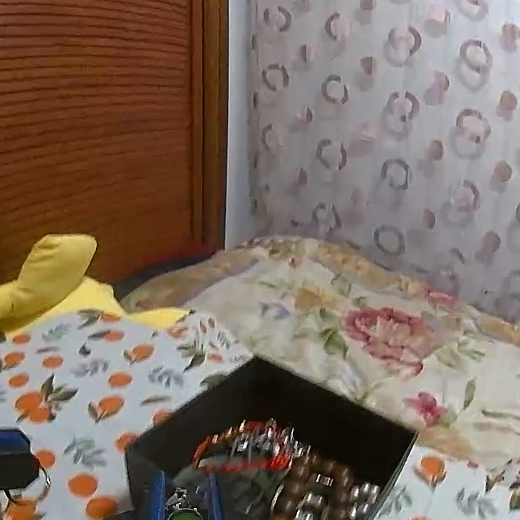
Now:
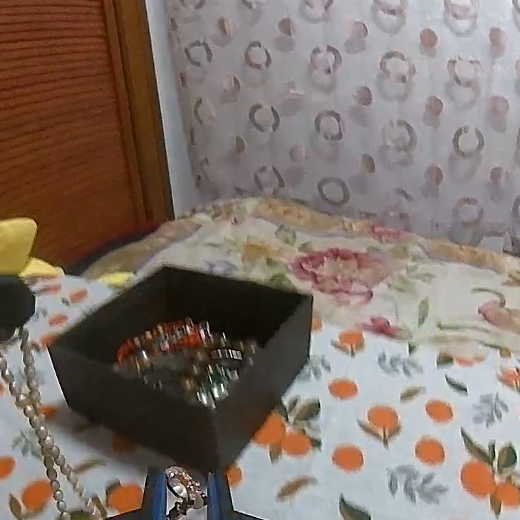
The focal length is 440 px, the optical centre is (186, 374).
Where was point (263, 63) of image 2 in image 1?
[340, 99]
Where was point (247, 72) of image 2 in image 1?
[322, 104]
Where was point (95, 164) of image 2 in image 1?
[159, 179]
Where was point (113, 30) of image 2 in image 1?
[198, 42]
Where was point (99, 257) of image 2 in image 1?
[151, 276]
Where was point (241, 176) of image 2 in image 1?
[299, 209]
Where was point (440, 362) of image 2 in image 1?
[513, 506]
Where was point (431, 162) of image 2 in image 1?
[491, 228]
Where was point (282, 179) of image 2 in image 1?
[339, 220]
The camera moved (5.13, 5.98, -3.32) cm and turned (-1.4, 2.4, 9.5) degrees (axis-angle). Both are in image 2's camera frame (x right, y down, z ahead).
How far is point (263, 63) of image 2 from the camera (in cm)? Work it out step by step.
In image 1: (340, 99)
Lens distortion: too large to triangulate
Depth ~ 165.8 cm
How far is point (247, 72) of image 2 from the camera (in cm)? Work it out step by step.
In image 1: (322, 104)
Lens distortion: too large to triangulate
Depth ~ 172.6 cm
